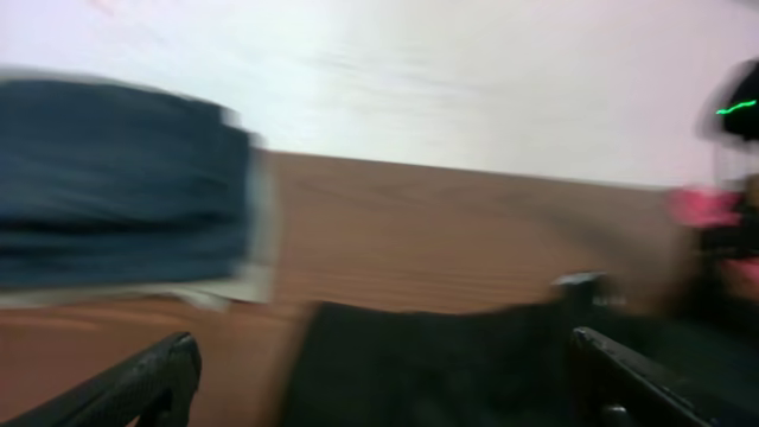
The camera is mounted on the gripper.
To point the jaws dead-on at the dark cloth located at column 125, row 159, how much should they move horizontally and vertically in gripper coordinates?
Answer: 22.9 centimeters left and 3.4 centimeters down.
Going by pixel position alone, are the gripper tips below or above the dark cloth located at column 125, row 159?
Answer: Below.
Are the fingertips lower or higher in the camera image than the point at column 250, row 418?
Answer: Higher.
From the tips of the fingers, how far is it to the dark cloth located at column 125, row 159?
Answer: 34.4 centimeters.
